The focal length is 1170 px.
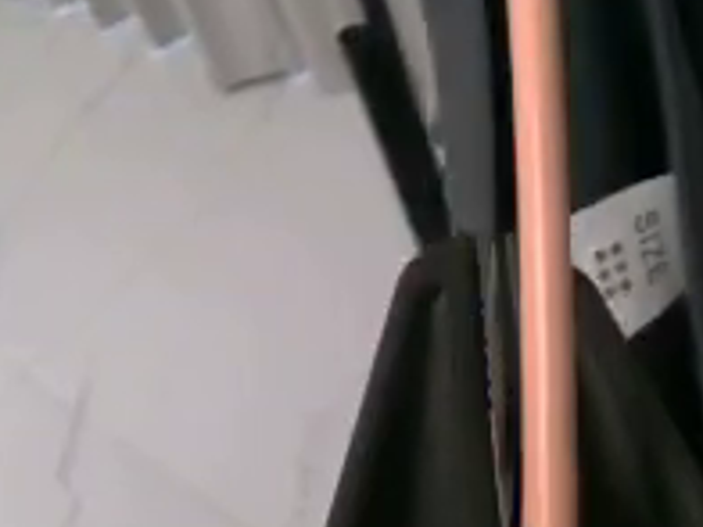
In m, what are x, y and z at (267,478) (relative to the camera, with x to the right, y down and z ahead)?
(-0.115, 0.296, 1.588)

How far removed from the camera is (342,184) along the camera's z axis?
1.95 m

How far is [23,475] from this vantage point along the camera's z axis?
1730 mm

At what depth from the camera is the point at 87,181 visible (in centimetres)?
220.2

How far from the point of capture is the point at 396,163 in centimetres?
95.7

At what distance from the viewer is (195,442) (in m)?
1.67

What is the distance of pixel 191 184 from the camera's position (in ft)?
6.85

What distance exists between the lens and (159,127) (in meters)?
2.24

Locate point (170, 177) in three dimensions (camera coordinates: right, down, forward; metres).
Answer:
(-0.328, -0.155, 2.125)

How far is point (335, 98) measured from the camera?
2119 mm

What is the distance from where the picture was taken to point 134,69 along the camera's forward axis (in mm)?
2420
